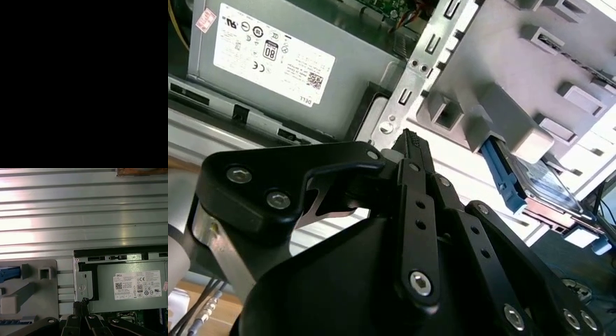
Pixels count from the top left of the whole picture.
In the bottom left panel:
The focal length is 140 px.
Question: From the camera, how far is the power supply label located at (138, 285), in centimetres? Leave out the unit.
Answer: 22.1

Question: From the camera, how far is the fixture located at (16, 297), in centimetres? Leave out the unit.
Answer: 23.4

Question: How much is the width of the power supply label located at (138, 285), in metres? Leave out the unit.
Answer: 0.042

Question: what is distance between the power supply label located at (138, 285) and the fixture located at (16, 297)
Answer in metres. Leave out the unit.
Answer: 0.204

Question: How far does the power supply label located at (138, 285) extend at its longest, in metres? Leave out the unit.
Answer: 0.077

